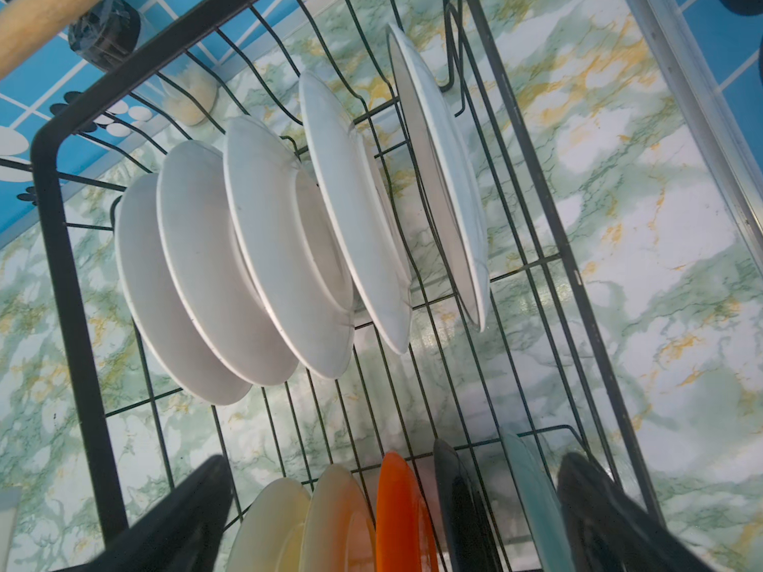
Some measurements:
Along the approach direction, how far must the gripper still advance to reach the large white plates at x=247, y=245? 0.086 m
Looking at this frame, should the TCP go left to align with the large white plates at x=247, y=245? Yes
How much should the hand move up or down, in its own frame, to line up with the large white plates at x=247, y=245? 0.031 m up
